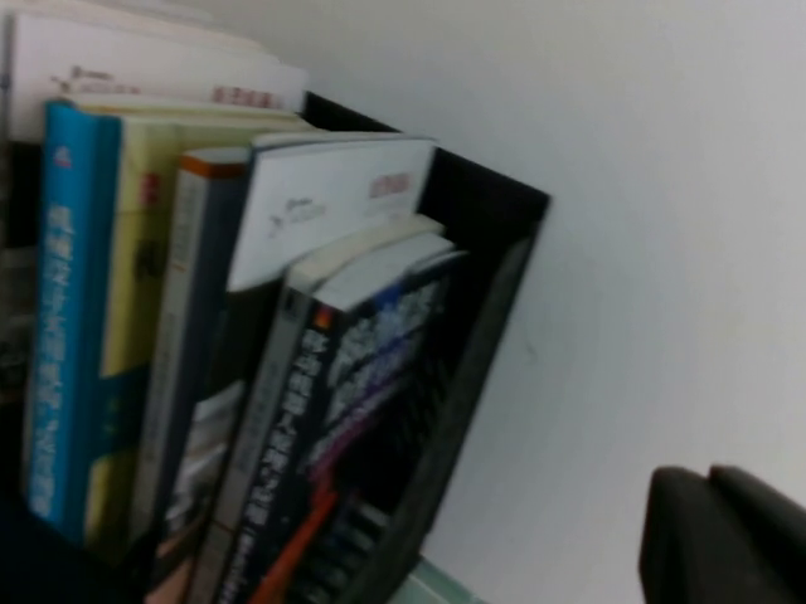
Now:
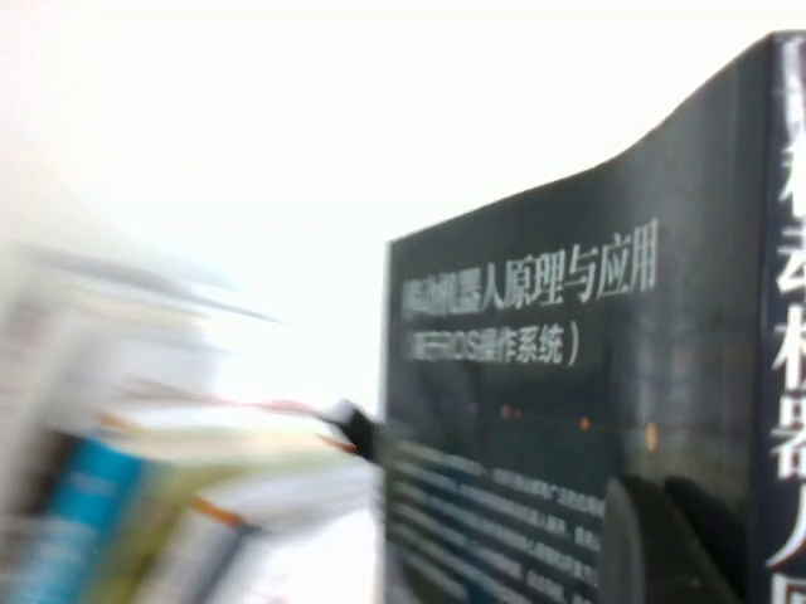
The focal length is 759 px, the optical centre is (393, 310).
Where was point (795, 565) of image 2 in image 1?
on the gripper
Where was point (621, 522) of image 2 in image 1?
on the gripper
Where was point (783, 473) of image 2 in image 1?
moved
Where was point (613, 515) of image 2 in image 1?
on the gripper
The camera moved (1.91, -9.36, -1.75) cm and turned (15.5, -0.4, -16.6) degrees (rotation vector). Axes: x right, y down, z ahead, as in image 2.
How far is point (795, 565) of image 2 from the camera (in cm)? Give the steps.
Match in image 1: it moves with the camera, so can't triangulate
Estimated depth ≈ 9.8 cm
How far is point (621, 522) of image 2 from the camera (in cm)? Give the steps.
Match in image 1: it moves with the camera, so can't triangulate
Estimated depth ≈ 10.2 cm
